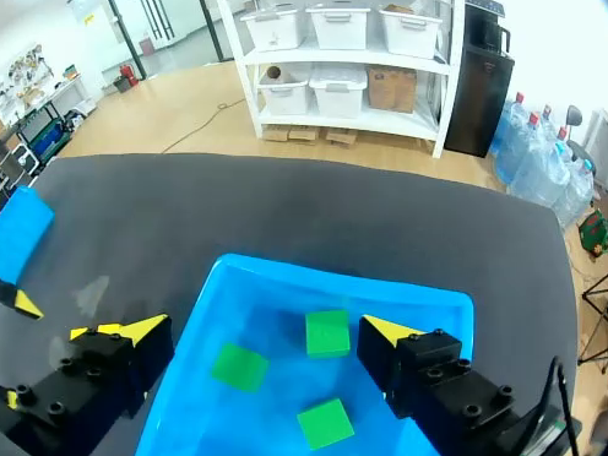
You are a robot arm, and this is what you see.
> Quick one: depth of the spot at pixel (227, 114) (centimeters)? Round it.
180 centimeters
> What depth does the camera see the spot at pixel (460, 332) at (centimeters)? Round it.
12 centimeters
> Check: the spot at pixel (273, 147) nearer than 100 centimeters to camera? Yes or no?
no
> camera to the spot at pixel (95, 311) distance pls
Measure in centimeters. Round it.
22 centimeters
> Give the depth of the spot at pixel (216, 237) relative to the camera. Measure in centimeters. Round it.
27 centimeters
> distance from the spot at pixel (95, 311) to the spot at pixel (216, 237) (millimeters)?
182 millimeters
